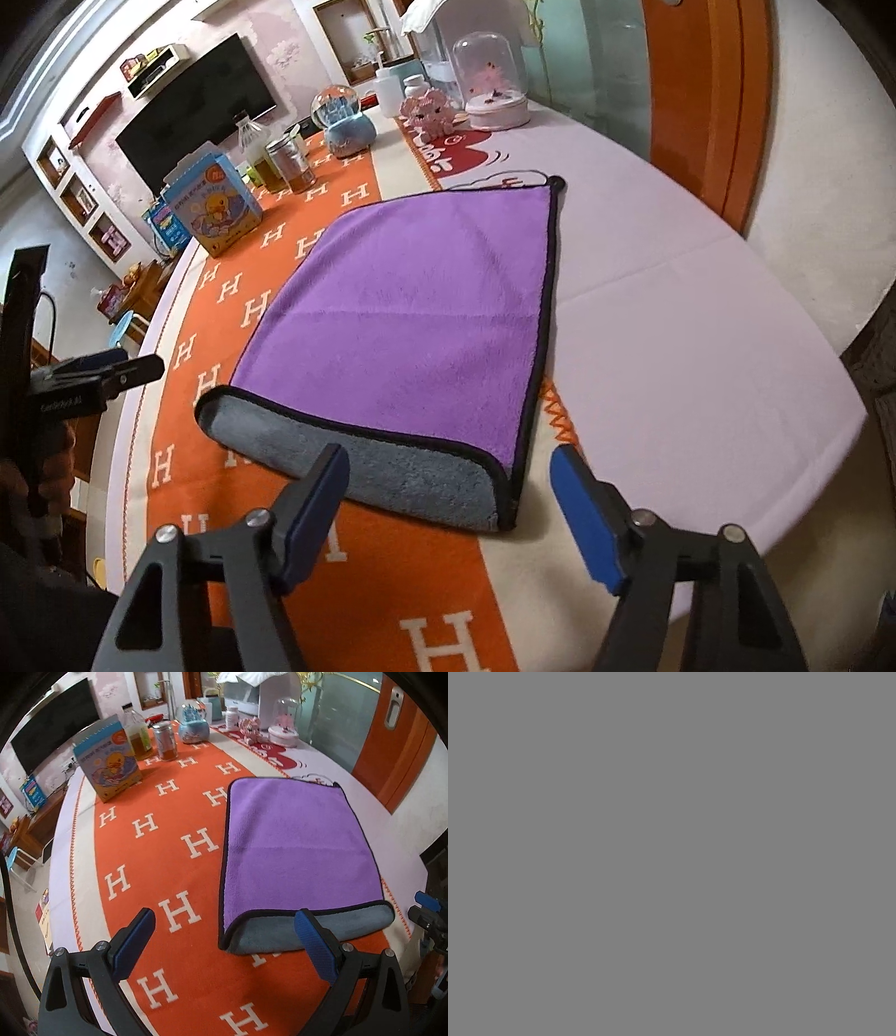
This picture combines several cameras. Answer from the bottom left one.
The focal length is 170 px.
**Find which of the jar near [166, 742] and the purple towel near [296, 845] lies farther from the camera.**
The jar

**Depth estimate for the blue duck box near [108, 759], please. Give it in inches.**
Approximately 10.4 in

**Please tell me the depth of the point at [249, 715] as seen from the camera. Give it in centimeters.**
Approximately 45.9 cm

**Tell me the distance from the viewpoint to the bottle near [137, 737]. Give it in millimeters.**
Approximately 353 mm

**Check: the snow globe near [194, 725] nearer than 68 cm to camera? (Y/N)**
Y

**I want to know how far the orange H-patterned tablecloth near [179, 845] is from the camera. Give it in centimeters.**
Approximately 26.6 cm

